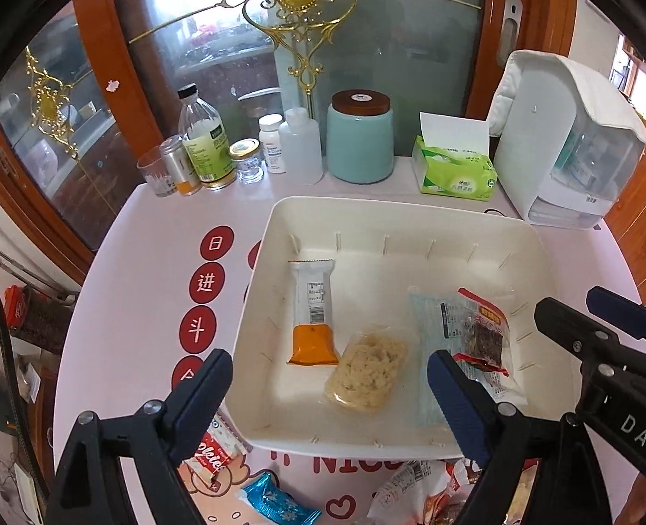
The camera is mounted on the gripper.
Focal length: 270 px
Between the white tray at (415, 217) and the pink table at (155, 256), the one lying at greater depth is the pink table.
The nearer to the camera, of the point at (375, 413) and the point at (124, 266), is the point at (375, 413).
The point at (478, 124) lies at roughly 0.342m from the camera.
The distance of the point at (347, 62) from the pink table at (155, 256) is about 0.441m.
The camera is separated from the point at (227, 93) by 0.381m.
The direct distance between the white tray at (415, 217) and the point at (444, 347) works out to 0.141m.
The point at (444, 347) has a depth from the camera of 0.228m.
